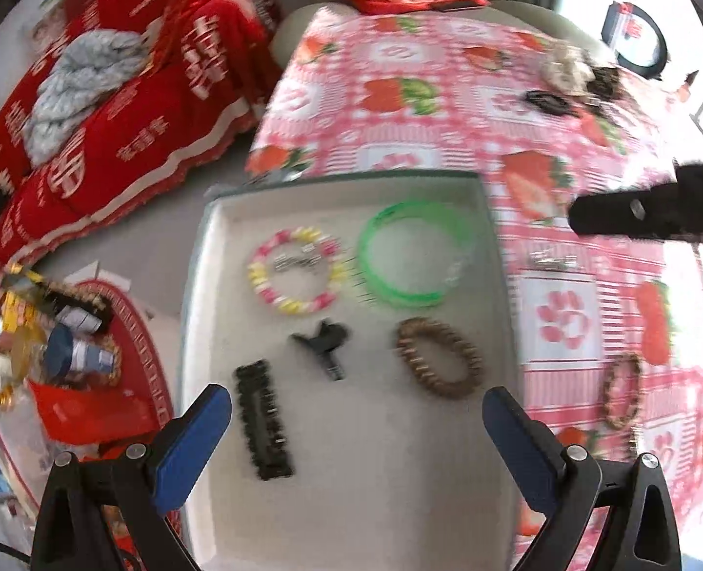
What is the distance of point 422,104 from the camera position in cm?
27.3

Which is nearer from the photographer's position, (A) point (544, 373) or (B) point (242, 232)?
(A) point (544, 373)

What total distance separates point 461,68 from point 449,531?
0.48 meters

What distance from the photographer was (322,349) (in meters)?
0.18

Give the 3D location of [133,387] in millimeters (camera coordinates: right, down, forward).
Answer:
(-399, 180, 420)

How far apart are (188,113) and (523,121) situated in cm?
91.3

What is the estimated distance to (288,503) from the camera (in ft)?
0.52

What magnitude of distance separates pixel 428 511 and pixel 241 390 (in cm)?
14.8

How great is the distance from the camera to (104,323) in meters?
0.46

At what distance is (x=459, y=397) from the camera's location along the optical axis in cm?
16.7

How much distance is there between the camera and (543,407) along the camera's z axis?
163 mm

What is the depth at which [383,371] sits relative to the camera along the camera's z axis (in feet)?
0.60

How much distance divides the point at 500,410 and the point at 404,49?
0.45m

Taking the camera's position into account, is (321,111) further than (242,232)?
Yes

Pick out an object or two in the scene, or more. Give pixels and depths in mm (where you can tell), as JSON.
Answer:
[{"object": "white-lined tray", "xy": [196, 309], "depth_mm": 195}, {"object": "red-covered sofa", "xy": [108, 128]}, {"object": "brown spiral hair tie", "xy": [411, 358]}, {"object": "brown bracelet", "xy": [620, 392]}, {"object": "pink-and-yellow beaded bracelet", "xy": [259, 280]}, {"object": "black rhinestone hair clip", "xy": [264, 421], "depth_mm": 174}]

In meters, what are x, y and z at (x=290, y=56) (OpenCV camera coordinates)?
(-0.135, -0.508, 0.514)

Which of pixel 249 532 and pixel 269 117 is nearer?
pixel 249 532

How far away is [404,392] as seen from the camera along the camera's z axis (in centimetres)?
17.5
